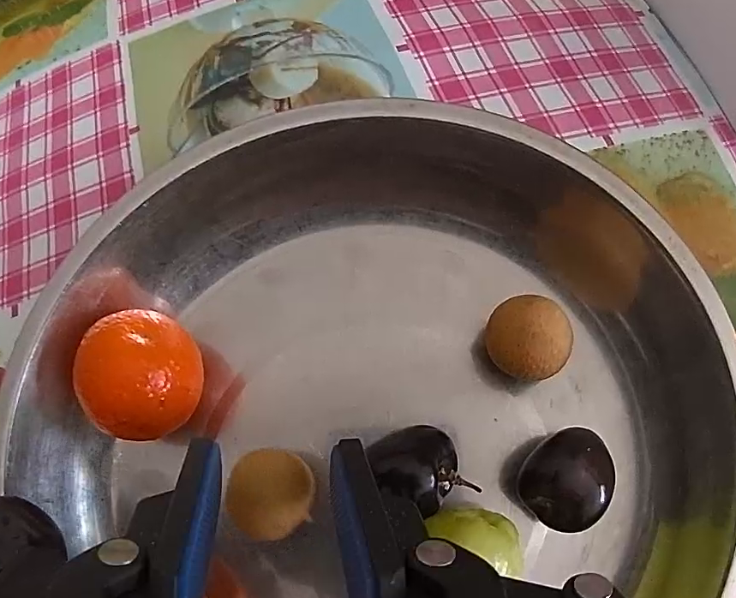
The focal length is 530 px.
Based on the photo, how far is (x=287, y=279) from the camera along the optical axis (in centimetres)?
17.6

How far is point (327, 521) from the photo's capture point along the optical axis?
15.4 cm

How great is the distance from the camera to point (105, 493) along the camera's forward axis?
0.154 metres

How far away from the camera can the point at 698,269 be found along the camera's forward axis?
0.453 ft

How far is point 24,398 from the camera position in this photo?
0.137 m

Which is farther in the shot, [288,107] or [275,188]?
[288,107]

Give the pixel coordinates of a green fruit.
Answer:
(475, 537)

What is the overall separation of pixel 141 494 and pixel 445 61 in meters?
0.203

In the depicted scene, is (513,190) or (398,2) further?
(398,2)

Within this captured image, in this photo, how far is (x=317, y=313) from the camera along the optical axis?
0.568ft

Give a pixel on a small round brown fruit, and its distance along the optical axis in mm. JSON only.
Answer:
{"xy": [271, 498], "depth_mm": 144}

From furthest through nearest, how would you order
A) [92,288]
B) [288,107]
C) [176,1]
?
[176,1] → [288,107] → [92,288]

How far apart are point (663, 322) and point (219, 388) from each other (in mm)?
146

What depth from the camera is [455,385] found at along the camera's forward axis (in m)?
0.165

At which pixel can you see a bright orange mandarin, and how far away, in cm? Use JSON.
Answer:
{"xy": [139, 374], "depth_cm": 13.6}

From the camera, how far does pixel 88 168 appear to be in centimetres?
19.7

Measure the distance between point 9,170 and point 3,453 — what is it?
0.469 feet

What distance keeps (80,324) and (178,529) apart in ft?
0.322

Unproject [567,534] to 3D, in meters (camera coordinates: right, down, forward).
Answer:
(0.067, 0.073, 0.149)

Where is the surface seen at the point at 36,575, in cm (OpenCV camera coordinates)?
(-5.3, 4.7, 6.6)
